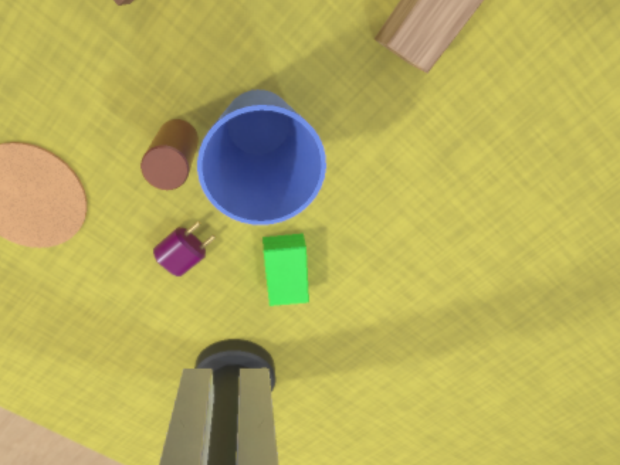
Tell me whether the hand should shift up or down, as the wrist camera sees it, to point at the cylinder. Answer in a sentence.
Answer: Per the wrist feed, pointing the jaws at the cylinder needs a move up.
How far is the cup laterally from where the fingertips are? Answer in a sentence.
Answer: I need to move sideways to line up with the cup, and the move is 1.5 centimeters right.
What is the current distance between the fingertips and the plug? Answer in a sentence.
Answer: The plug is located 24.4 centimeters from the end effector's fingertips.
Measure the sideways offset of the coaster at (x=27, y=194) from the jaws. Answer in a sentence.
Answer: The TCP must translate sideways to align with the coaster, by 18.9 centimeters left.
How far apart sideways are the gripper tips and the cylinder, and in what direction? Answer in a sentence.
Answer: The arm's lateral step to align the jaws with the cylinder is 4.8 centimeters left.
Would moving the gripper 9 centimeters in its pointing direction leave it still before the block at (x=285, y=270)?
Answer: Yes
